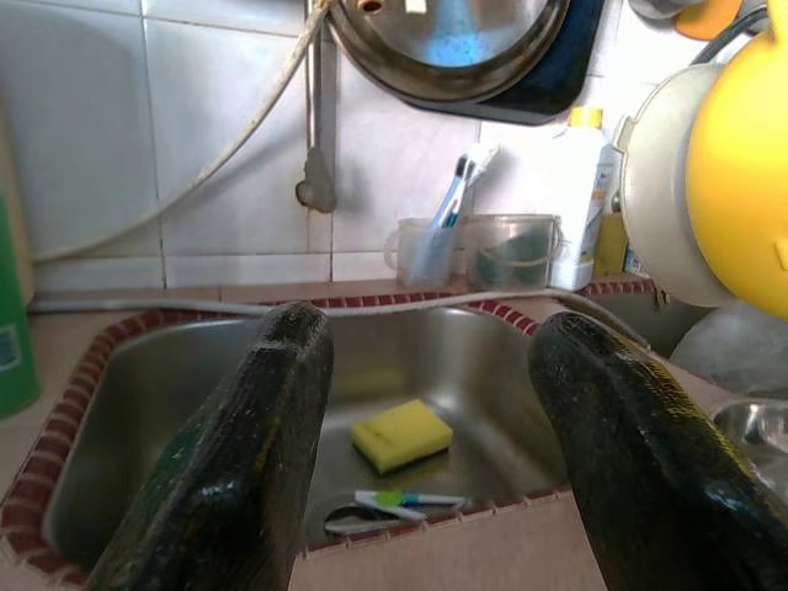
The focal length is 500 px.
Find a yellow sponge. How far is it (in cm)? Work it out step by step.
Location: (403, 434)
Edge pixels: (362, 451), (440, 419)
Size in the image = sqrt((440 - 362)**2 + (451 - 419)**2) = 84 px
Actual size ~ 9.4 cm
Depth = focal length * actual size / size in the image = 500 * 9.4 / 84 = 56.0 cm
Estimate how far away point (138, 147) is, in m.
0.49
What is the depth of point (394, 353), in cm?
57.0
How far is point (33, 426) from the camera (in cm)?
29.1
